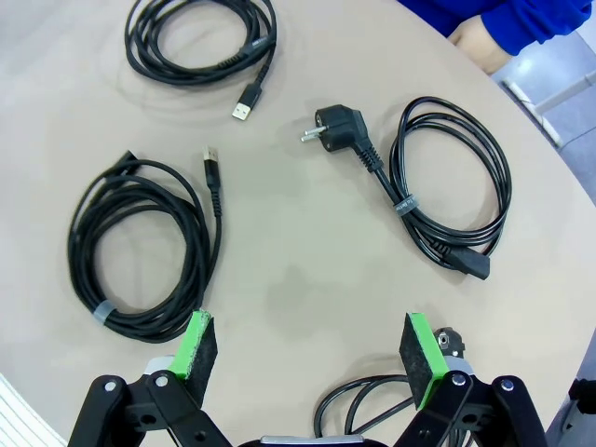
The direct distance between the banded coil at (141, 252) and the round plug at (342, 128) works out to 192 millimeters.
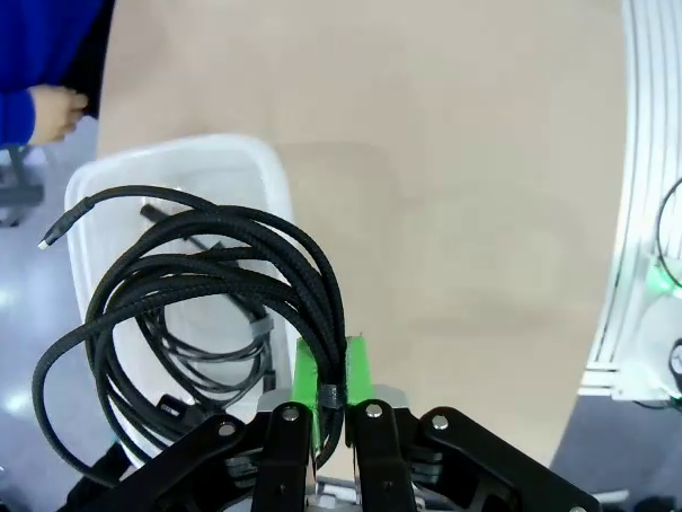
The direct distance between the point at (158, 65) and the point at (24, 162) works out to 1642 millimeters.
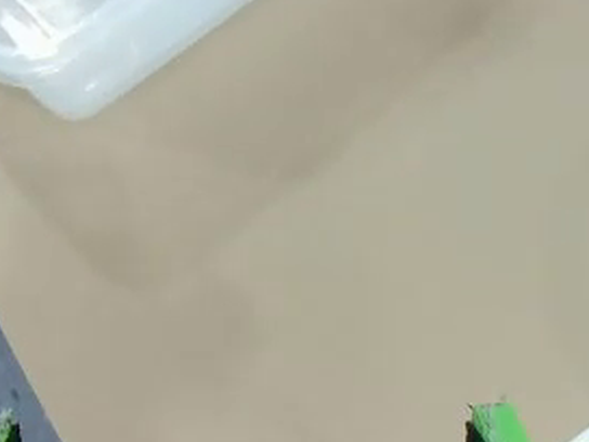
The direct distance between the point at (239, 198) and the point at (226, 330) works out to 77 millimeters.
